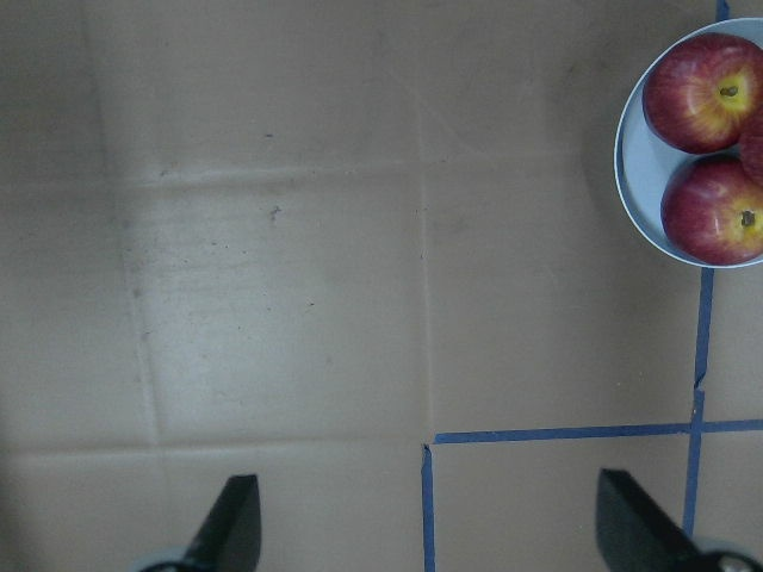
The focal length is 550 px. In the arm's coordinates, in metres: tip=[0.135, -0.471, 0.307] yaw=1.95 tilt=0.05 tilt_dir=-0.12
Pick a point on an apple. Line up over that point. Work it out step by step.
Apple: pixel (703, 88)
Spot straight below the gripper: (410, 302)
Offset right in the image ≈ 0.191 m
Offset up in the image ≈ 0.151 m
Image right, in the arm's axes = (cos(yaw), sin(yaw)) = (cos(1.95), sin(1.95)) = (-0.370, 0.929)
Image up, in the arm's axes = (-sin(yaw), cos(yaw)) = (-0.929, -0.370)
Move = offset right * image right + offset up * image up = 0.191 * (-0.370, 0.929) + 0.151 * (-0.929, -0.370) = (-0.211, 0.122) m
Goal = tip + move = (0.135, -0.471) + (-0.211, 0.122) = (-0.076, -0.349) m
Length of the move = sqrt((-0.211)^2 + 0.122^2) = 0.244 m
Lined up before moving (within 0.02 m)? 0.244 >= 0.02, so no
